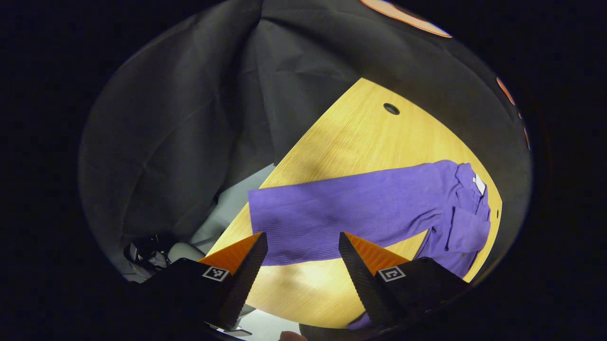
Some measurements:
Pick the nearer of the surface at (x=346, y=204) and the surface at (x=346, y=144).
surface at (x=346, y=204)
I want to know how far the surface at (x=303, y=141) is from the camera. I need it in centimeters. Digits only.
29.3
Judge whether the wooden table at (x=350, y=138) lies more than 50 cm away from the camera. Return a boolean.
False
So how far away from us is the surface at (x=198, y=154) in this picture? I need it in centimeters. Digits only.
55.0
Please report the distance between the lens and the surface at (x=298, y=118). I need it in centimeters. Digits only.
75.1
